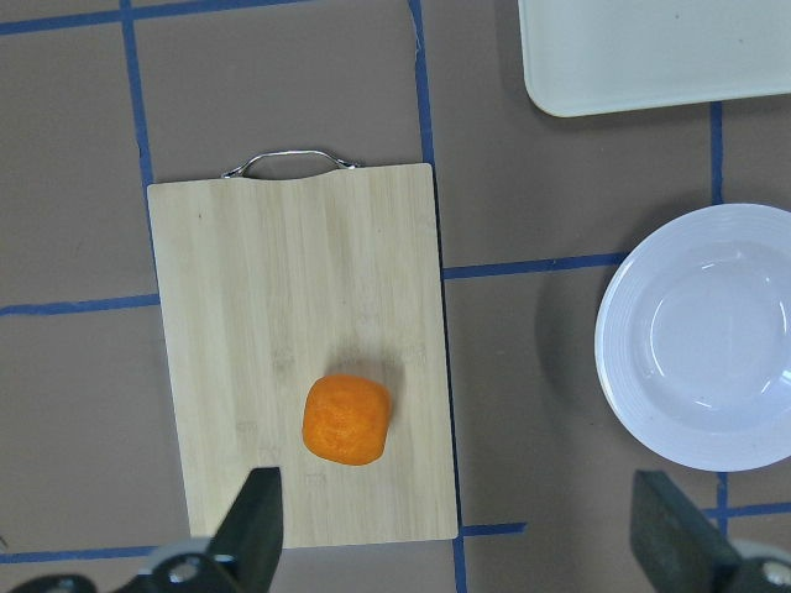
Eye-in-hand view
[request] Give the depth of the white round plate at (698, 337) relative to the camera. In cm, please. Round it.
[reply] 44 cm
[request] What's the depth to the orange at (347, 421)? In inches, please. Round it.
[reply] 16 in
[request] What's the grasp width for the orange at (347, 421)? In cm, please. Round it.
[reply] 6 cm
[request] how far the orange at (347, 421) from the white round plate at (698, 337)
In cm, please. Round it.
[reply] 27 cm
